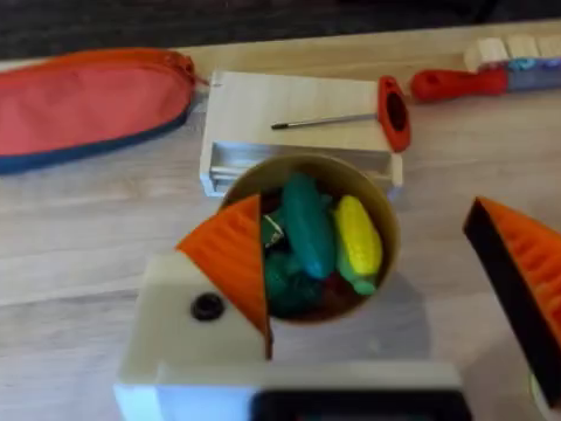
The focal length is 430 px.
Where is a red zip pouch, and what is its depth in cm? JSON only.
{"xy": [68, 107], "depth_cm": 43.0}
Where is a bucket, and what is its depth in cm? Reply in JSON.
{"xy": [318, 250], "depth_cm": 34.1}
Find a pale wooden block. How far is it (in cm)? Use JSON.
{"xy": [260, 103], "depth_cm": 46.2}
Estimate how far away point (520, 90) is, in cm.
52.1
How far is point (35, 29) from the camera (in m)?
1.845
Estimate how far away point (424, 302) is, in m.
0.413
